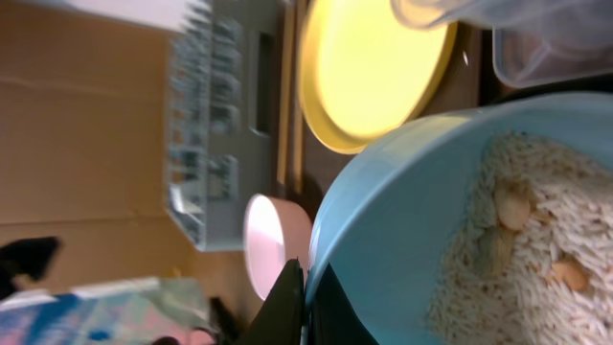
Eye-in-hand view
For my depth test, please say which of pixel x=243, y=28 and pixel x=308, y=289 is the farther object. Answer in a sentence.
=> Comparing pixel x=308, y=289 and pixel x=243, y=28, the more distant object is pixel x=243, y=28.
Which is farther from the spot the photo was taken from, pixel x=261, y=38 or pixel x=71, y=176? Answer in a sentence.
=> Of pixel x=261, y=38 and pixel x=71, y=176, the camera is farther from pixel x=71, y=176.
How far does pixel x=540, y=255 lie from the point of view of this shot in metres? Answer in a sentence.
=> From the lens, pixel x=540, y=255 is about 0.12 m away.
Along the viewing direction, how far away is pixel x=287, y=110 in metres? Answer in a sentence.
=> Pixel x=287, y=110 appears at a camera distance of 0.41 m.
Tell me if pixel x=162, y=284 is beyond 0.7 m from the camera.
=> Yes.
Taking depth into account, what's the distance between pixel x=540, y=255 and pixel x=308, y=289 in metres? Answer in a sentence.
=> The estimated distance from pixel x=308, y=289 to pixel x=540, y=255 is 0.10 m.
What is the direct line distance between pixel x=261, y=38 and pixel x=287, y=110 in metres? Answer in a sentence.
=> From pixel x=261, y=38 to pixel x=287, y=110 it is 0.12 m.
